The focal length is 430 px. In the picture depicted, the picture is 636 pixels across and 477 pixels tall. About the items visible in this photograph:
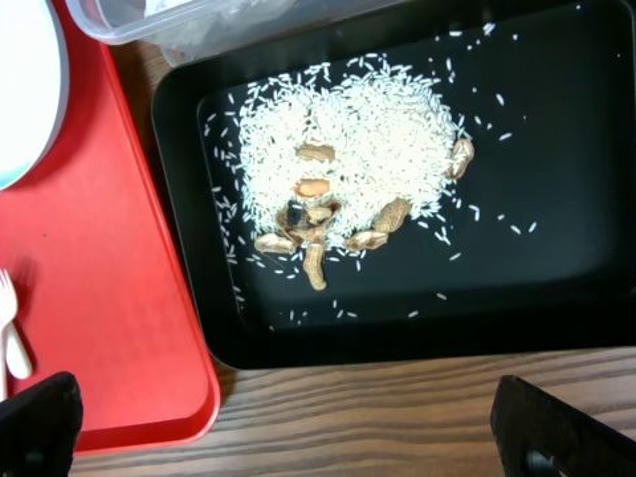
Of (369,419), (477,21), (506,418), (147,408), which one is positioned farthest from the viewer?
(147,408)

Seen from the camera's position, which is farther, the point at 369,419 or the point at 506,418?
the point at 369,419

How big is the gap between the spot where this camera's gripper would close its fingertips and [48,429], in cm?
4.7

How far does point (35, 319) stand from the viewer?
0.34m

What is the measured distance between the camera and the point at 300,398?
0.31 m

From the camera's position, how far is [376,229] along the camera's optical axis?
27.0 centimetres

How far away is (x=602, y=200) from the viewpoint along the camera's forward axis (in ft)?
0.82

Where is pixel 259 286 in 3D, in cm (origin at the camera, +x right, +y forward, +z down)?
(-4.1, 29.6, 3.3)

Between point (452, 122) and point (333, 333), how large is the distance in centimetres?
15.1

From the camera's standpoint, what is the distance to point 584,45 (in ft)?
0.77

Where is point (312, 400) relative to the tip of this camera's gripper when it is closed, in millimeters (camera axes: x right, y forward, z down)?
(3, 215, 82)

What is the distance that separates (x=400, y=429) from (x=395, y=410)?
16 millimetres

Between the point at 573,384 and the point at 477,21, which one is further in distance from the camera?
the point at 573,384

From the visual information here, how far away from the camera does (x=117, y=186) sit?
0.980 ft

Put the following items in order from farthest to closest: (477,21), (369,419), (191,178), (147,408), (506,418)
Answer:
(147,408)
(369,419)
(191,178)
(477,21)
(506,418)

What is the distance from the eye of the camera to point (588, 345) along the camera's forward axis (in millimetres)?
238

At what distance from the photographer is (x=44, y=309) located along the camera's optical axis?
0.33 m

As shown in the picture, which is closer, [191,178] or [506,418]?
[506,418]

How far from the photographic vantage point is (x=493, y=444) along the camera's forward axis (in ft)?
0.96

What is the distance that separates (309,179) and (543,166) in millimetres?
134

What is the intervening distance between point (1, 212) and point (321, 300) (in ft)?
0.86

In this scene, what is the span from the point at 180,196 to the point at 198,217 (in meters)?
0.02

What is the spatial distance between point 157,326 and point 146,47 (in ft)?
0.65

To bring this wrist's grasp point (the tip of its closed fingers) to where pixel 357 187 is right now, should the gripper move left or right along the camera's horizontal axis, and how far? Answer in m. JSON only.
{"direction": "right", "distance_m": 0.031}

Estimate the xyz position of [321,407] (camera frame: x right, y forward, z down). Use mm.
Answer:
(2, 310, 121)

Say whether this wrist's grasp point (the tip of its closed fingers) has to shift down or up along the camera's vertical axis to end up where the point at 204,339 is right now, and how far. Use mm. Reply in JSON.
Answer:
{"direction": "down", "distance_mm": 30}

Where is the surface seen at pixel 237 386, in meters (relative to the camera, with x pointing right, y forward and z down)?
(-0.060, 0.318, 0.110)
